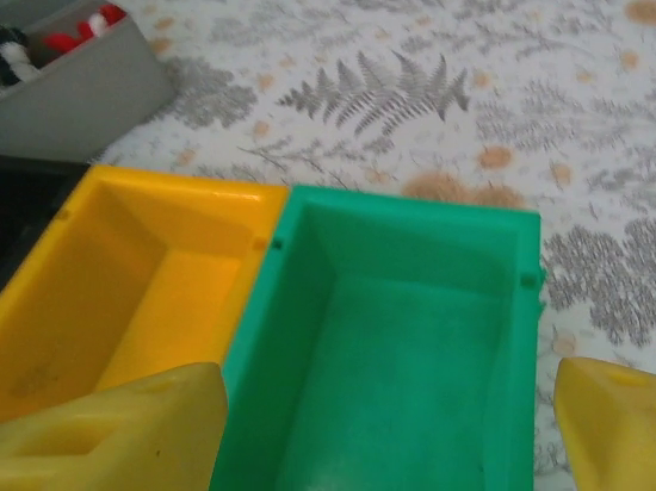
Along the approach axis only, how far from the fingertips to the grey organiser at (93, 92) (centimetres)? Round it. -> 28
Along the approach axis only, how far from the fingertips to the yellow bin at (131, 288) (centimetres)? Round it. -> 17
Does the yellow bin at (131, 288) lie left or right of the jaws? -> left
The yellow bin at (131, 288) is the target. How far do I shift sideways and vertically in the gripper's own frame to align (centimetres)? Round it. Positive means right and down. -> [-16, 9]
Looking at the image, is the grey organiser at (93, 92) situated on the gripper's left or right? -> left
